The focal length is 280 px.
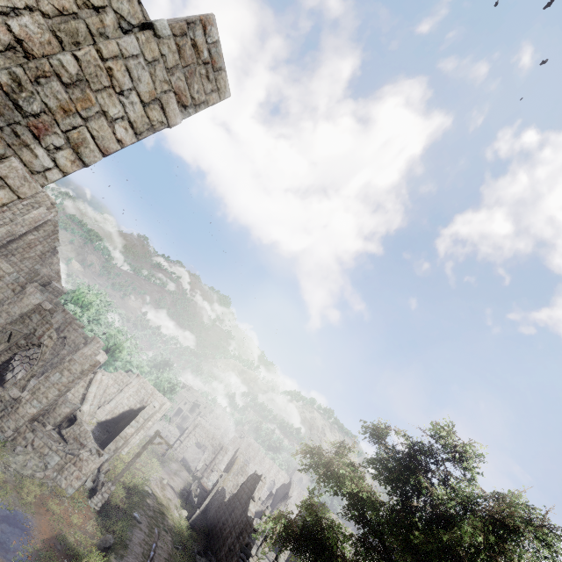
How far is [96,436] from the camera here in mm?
26375

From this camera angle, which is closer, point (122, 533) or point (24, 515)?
point (24, 515)

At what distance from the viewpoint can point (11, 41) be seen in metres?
3.53

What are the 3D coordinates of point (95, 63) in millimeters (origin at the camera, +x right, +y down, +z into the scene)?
(-2662, -3115, 4027)

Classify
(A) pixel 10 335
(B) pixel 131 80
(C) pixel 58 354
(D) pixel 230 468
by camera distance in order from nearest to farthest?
(B) pixel 131 80
(A) pixel 10 335
(C) pixel 58 354
(D) pixel 230 468

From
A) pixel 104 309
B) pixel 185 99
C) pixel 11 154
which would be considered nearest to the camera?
pixel 11 154

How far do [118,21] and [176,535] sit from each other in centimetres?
2934

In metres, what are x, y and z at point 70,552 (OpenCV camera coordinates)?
(-9.05, 11.70, 12.09)

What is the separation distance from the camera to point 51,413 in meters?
20.2

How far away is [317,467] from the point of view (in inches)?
428

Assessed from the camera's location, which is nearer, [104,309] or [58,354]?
[58,354]

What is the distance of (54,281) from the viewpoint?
3662 centimetres

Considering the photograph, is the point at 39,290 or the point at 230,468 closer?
the point at 39,290

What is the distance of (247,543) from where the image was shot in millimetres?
19391

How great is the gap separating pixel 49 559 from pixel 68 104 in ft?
53.9

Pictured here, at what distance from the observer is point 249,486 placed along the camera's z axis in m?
26.6

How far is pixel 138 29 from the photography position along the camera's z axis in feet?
14.7

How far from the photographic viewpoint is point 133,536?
16.7m

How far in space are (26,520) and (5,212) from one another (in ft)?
75.4

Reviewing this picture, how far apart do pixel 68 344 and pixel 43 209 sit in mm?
14206

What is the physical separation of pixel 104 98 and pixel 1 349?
60.2 ft

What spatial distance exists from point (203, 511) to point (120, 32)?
134 ft

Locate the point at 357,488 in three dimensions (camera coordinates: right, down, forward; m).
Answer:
(2.98, 8.05, 10.90)
